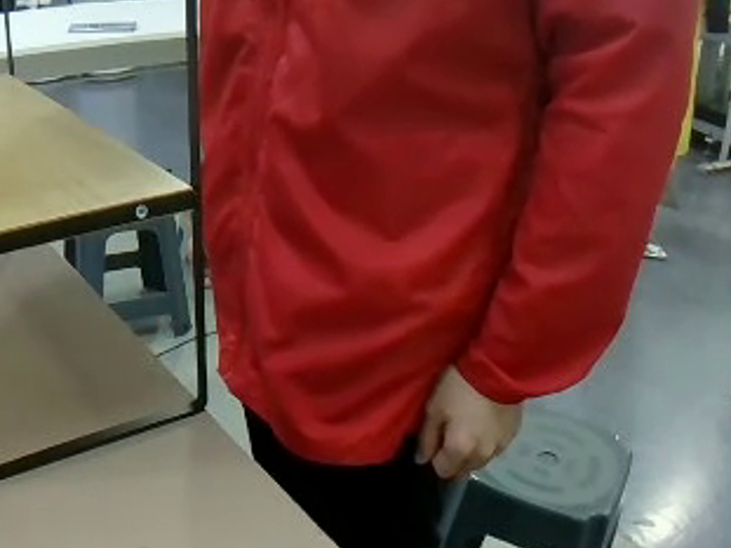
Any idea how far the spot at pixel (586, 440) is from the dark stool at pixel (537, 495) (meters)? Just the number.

0.186

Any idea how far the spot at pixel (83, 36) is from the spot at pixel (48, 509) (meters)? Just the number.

1.574

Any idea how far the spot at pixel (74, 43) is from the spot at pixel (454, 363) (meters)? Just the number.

1.442

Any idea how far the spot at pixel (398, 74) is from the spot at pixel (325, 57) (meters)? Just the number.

0.052

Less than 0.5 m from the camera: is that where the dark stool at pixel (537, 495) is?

no

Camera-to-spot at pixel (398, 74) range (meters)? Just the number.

0.543

